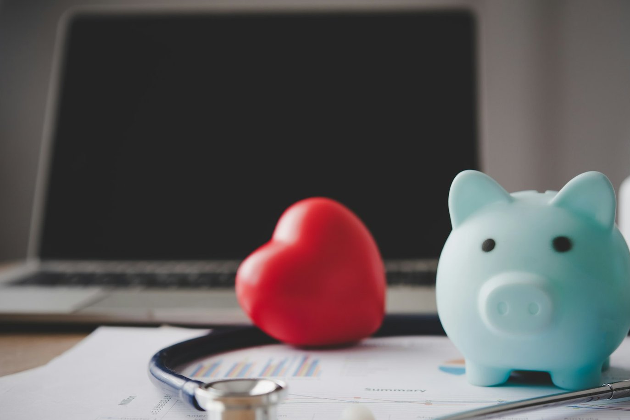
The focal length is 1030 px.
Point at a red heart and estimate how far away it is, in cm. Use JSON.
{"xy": [315, 278], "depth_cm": 47.8}
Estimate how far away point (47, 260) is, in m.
0.721
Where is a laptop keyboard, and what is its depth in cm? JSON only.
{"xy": [189, 279], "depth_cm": 64.3}
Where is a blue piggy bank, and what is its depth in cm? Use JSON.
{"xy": [534, 280], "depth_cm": 39.1}
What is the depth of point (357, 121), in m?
0.750
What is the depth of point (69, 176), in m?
0.737
